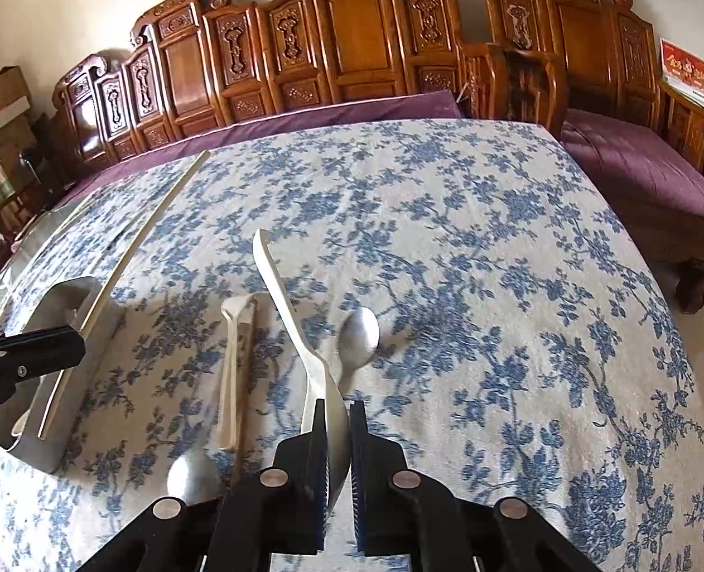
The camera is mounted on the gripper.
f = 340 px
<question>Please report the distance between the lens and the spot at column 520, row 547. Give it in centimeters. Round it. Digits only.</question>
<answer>5</answer>
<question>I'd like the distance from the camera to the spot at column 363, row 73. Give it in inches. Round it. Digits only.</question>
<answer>41</answer>
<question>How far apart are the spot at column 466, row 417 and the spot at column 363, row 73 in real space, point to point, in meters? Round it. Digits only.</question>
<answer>1.19</answer>
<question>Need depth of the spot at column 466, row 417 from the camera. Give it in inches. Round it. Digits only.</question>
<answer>8</answer>
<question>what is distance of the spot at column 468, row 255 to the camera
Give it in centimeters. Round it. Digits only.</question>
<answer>29</answer>
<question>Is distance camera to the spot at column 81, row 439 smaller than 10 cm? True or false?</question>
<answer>false</answer>
